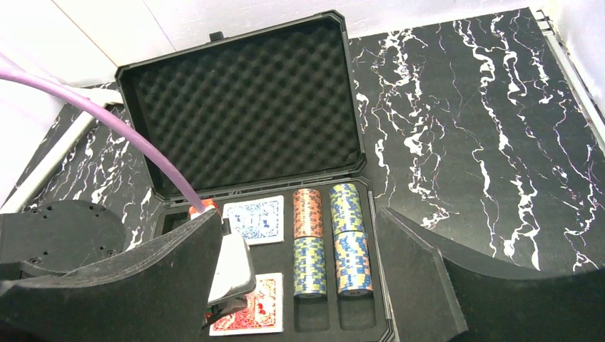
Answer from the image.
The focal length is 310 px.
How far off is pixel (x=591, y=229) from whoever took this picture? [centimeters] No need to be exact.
around 37 centimeters
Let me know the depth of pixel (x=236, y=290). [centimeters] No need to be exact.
around 21 centimeters
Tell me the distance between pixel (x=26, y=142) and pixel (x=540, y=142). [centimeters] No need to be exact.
around 108 centimeters
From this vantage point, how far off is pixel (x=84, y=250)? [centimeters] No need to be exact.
around 18 centimeters
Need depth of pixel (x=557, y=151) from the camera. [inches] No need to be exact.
around 17 inches
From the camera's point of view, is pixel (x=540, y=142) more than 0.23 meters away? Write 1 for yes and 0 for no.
1
